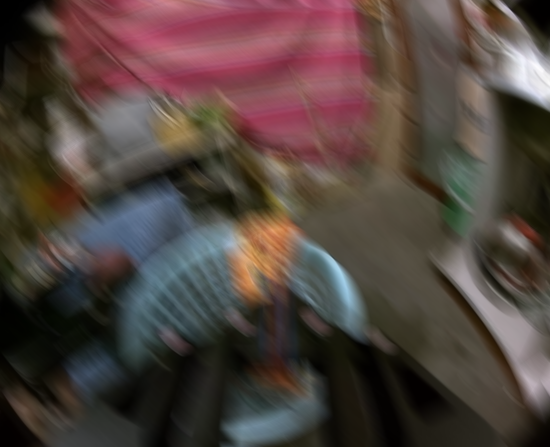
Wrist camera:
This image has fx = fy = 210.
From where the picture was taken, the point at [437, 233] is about 0.877 m away.
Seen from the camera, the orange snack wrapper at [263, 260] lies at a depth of 0.146 m.
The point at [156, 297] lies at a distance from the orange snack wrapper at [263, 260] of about 0.179 m.
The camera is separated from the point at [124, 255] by 0.149 m.
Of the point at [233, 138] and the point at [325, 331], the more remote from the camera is the point at [233, 138].
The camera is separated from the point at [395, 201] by 1.149 m.
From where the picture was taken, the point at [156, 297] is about 0.228 m away.
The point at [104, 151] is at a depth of 0.782 m.
